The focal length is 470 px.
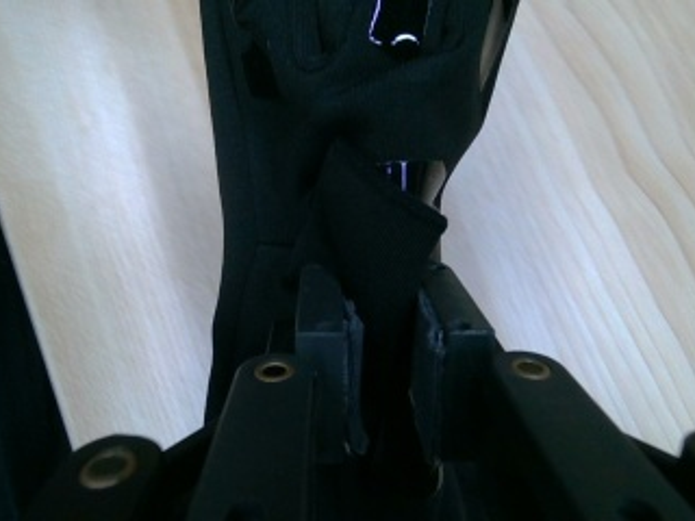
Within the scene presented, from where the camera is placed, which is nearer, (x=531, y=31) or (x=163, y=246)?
(x=163, y=246)

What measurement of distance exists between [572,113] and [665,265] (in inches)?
2.72

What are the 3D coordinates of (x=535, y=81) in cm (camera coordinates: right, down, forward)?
(7.4, -7.1, 18.9)

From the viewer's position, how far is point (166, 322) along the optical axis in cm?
16.6

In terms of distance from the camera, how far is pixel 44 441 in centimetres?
17.4

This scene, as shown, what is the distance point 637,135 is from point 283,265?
0.527 ft

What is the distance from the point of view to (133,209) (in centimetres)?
16.9

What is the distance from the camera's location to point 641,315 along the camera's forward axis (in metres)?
0.18

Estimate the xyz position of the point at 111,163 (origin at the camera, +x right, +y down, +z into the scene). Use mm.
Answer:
(-87, -36, 170)

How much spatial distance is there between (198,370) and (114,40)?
0.422 feet

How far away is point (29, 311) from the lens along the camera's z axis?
0.17 metres

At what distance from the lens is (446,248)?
0.585ft

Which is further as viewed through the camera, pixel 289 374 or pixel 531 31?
pixel 531 31

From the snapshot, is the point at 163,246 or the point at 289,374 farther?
the point at 163,246

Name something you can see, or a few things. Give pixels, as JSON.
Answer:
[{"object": "black glove", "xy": [361, 98]}]

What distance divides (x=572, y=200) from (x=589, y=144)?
0.02 m

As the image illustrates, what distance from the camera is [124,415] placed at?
6.30 inches

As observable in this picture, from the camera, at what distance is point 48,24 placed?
0.572 feet
